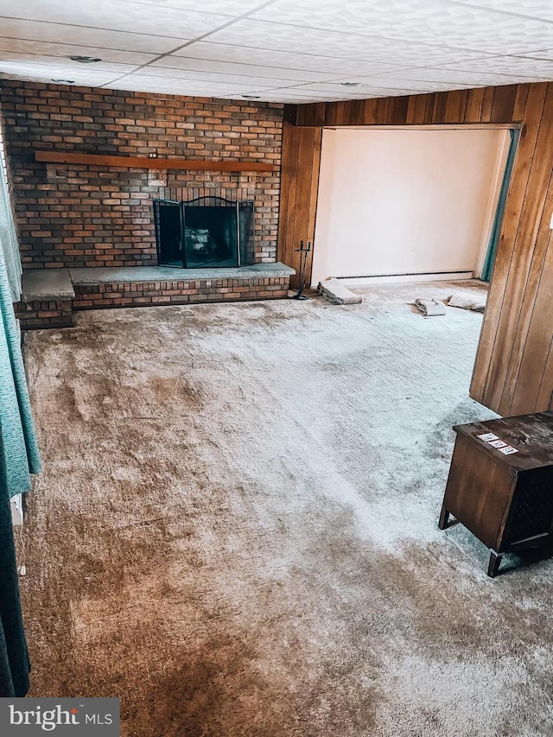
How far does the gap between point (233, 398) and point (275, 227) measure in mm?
3376

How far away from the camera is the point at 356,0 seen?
141cm

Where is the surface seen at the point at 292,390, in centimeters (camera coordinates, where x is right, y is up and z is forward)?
(12, -17, 418)

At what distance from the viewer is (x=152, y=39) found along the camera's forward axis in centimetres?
224

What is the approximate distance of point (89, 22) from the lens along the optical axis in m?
1.97

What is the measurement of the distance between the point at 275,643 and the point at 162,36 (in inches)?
93.7

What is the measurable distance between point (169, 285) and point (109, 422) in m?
2.80

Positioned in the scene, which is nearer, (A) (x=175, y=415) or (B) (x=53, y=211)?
(A) (x=175, y=415)

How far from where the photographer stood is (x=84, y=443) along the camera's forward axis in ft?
10.9

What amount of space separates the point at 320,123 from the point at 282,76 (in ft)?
8.88

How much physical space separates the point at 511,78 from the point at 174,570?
9.74 ft

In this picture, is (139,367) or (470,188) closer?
(139,367)

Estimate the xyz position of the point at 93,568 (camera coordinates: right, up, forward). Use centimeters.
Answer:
(-79, -87, 239)

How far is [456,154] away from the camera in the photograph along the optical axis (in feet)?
24.1

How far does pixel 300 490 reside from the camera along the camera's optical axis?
9.88ft

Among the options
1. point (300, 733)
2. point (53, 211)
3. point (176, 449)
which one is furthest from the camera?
point (53, 211)

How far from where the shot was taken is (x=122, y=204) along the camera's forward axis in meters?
5.97

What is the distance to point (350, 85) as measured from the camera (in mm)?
3510

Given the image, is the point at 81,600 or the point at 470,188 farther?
the point at 470,188

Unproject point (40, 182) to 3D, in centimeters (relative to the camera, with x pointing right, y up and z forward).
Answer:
(-239, 188, 558)

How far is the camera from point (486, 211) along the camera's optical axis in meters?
7.84

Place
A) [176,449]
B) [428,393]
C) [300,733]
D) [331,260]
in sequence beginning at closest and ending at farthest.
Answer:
[300,733] < [176,449] < [428,393] < [331,260]

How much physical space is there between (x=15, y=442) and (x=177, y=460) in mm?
1127
